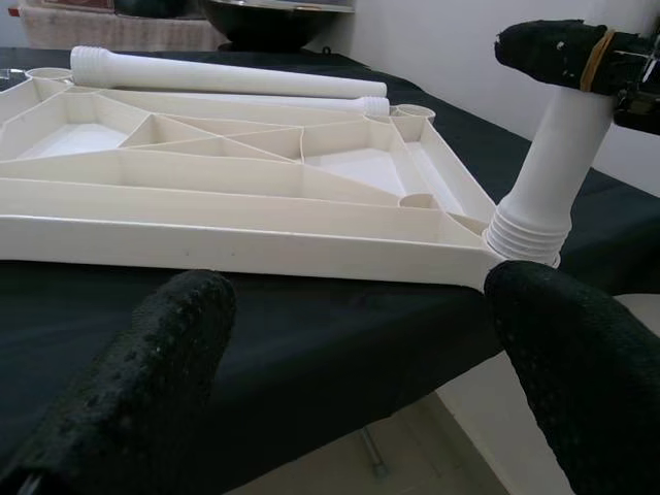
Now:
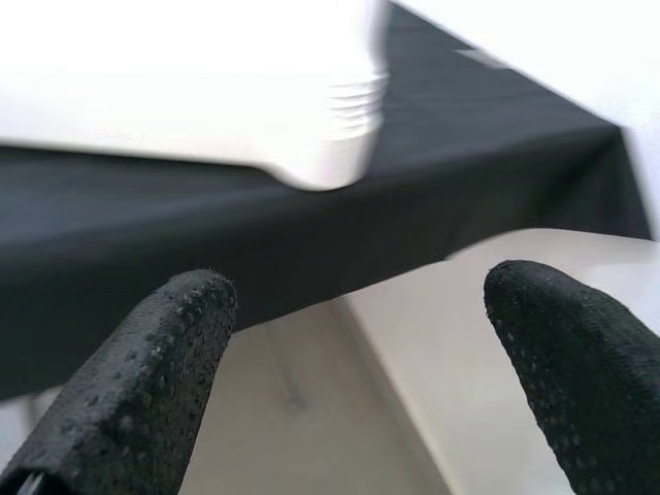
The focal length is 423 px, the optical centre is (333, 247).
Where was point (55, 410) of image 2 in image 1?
on the gripper
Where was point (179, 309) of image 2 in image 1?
on the gripper
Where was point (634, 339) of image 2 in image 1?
on the gripper
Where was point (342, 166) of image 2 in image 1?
hidden
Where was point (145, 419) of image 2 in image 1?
on the gripper
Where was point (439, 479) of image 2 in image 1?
out of view
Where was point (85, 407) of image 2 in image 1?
on the gripper
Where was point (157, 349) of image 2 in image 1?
on the gripper
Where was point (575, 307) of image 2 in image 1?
on the gripper
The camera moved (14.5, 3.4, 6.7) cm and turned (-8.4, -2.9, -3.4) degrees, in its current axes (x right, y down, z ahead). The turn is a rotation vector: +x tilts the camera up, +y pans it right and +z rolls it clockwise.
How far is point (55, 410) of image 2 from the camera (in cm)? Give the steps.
In image 1: it moves with the camera, so can't triangulate
Depth ≈ 5.6 cm
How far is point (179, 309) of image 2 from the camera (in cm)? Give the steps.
In image 1: it moves with the camera, so can't triangulate
Depth ≈ 7.4 cm
